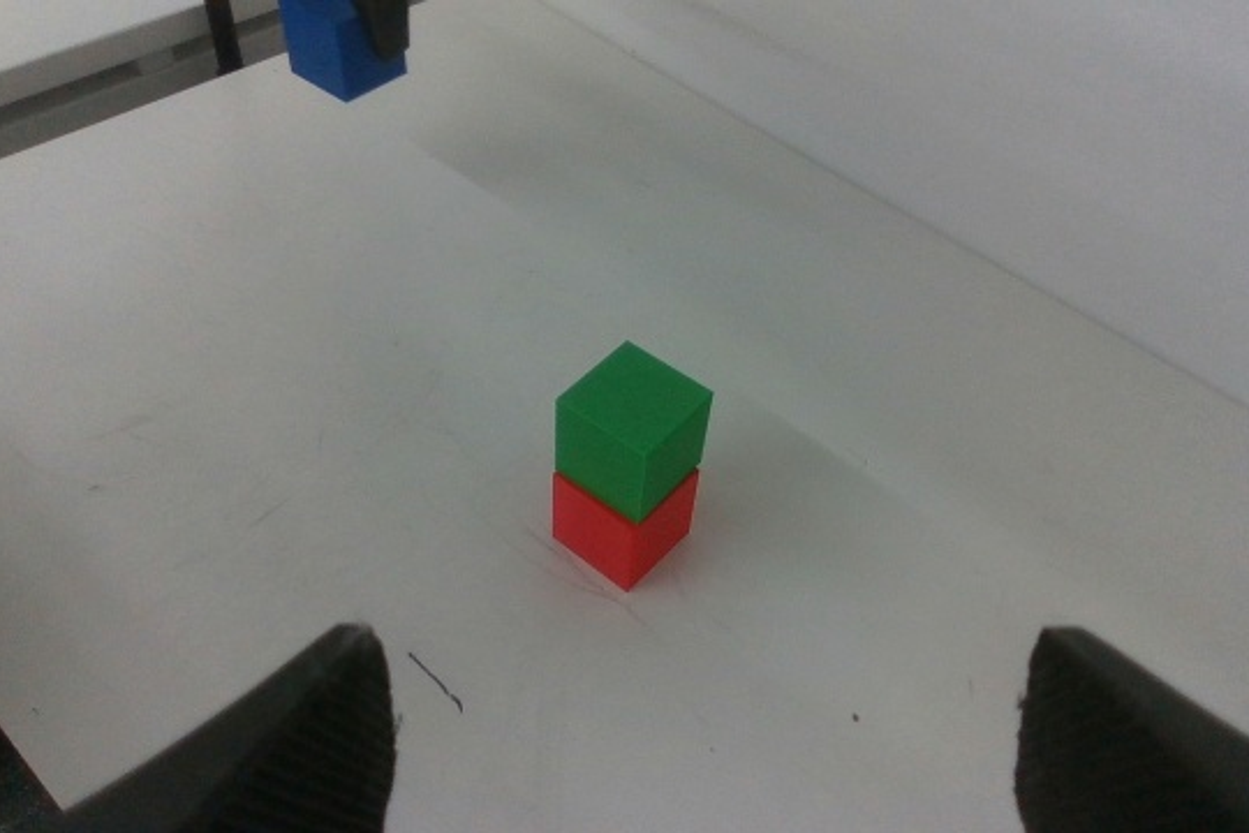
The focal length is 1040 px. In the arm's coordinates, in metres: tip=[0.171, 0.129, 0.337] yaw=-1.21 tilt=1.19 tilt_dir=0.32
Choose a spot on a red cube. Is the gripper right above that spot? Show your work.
Red cube: pixel (623, 531)
Going straight down, the gripper lands: below the image
Gap right in the image ≈ 0.003 m
Gap up in the image ≈ 0.255 m
Image right, in the arm's axes = (cos(yaw), sin(yaw)) = (cos(-1.21), sin(-1.21)) = (0.353, -0.936)
Image up, in the arm's axes = (-sin(yaw), cos(yaw)) = (0.936, 0.353)
Move = gap right * image right + gap up * image up = 0.003 * (0.353, -0.936) + 0.255 * (0.936, 0.353) = (0.240, 0.087) m
New position = tip + move = (0.171, 0.129) + (0.240, 0.087) = (0.411, 0.216) m
Distance to move = sqrt(0.240^2 + 0.087^2) = 0.255 m
Lined up (within 0.02 m)? 0.255 >= 0.02, so no
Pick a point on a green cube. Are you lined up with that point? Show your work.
Green cube: pixel (637, 422)
Going straight down, the gripper lands: below the image
Gap right in the image ≈ 0.004 m
Gap up in the image ≈ 0.263 m
Image right, in the arm's axes = (cos(yaw), sin(yaw)) = (cos(-1.21), sin(-1.21)) = (0.353, -0.936)
Image up, in the arm's axes = (-sin(yaw), cos(yaw)) = (0.936, 0.353)
Move = gap right * image right + gap up * image up = 0.004 * (0.353, -0.936) + 0.263 * (0.936, 0.353) = (0.248, 0.089) m
New position = tip + move = (0.171, 0.129) + (0.248, 0.089) = (0.419, 0.218) m
Distance to move = sqrt(0.248^2 + 0.089^2) = 0.263 m
Lined up (within 0.02 m)? 0.263 >= 0.02, so no
